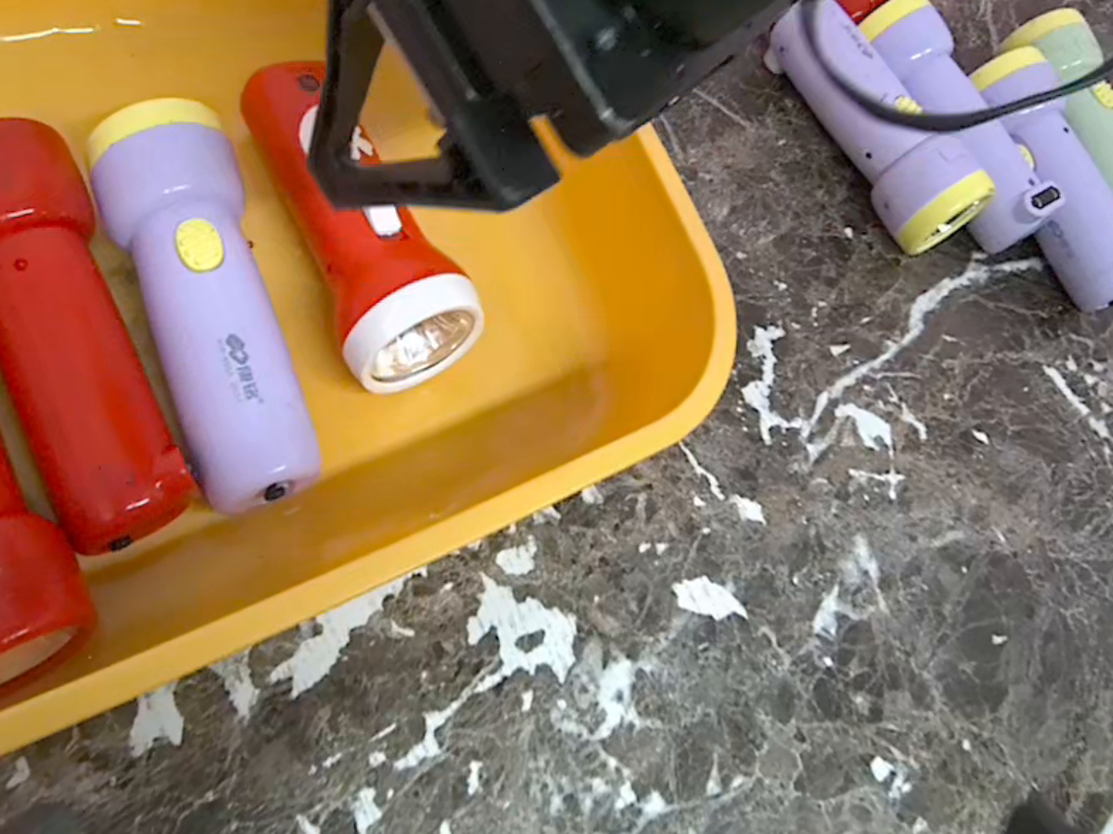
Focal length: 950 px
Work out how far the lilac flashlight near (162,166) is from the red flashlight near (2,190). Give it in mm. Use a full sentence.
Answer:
The distance separating the lilac flashlight near (162,166) and the red flashlight near (2,190) is roughly 44 millimetres.
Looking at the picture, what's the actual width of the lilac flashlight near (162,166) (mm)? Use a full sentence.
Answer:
The true width of the lilac flashlight near (162,166) is 34 millimetres.
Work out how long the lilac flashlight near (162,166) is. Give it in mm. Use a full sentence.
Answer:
The real-world length of the lilac flashlight near (162,166) comes to approximately 123 millimetres.
